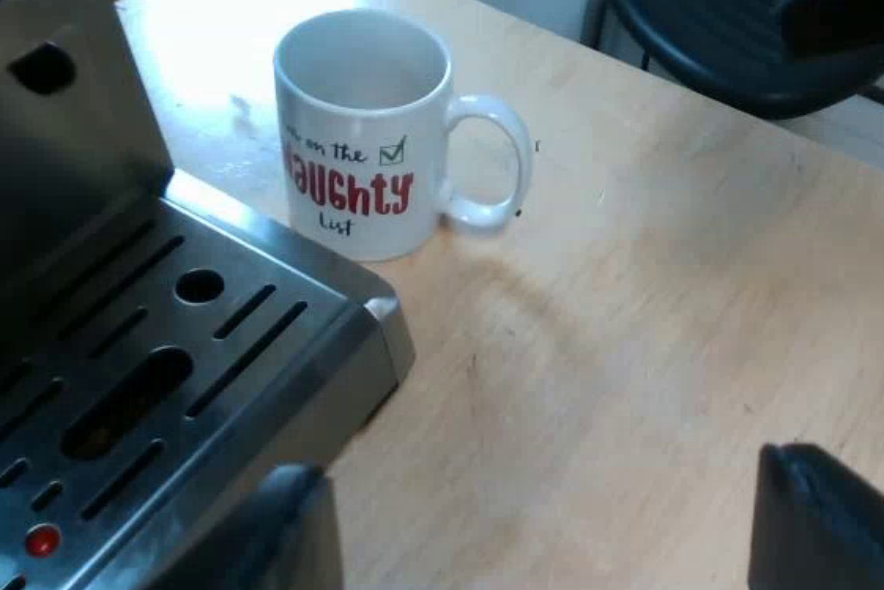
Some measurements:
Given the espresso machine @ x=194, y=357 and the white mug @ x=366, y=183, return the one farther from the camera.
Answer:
The white mug, I'd say.
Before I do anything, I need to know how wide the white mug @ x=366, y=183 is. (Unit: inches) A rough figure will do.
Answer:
The white mug @ x=366, y=183: about 4 in.
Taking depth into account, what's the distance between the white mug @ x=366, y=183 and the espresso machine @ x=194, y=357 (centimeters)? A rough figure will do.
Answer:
They're about 12 cm apart.
